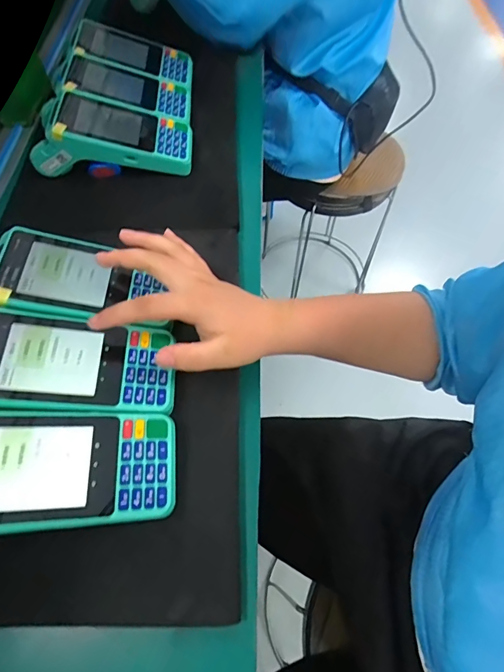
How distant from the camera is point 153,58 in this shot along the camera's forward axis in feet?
1.731

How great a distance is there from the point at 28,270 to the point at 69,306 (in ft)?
0.150

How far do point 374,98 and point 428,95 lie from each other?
0.689 ft

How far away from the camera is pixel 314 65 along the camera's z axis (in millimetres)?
662

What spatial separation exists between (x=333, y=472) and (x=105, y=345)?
0.310 meters

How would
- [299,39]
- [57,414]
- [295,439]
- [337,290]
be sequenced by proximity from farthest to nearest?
[337,290] > [299,39] > [295,439] > [57,414]

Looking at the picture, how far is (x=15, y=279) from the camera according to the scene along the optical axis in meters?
0.317

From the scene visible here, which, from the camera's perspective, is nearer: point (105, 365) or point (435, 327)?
point (105, 365)

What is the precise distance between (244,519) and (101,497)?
0.349 feet

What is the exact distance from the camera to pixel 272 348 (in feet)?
1.068

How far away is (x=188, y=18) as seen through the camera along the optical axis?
0.530m

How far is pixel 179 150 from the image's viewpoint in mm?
450

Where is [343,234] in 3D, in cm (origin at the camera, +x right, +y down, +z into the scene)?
(34.1, -38.0, 146.8)

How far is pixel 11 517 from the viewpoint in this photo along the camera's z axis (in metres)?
0.243

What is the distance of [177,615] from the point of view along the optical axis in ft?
0.840

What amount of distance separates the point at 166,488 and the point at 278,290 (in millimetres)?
1144

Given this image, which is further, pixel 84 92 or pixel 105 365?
pixel 84 92

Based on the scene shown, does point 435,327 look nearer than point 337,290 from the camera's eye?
Yes

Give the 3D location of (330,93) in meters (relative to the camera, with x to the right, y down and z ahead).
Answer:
(0.146, -0.449, 0.729)

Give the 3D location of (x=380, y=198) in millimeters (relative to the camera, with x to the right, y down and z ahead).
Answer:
(308, -329, 943)

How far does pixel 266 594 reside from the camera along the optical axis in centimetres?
91.6

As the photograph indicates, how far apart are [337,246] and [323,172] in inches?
29.06

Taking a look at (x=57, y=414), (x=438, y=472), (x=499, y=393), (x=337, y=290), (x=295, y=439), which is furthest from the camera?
(x=337, y=290)
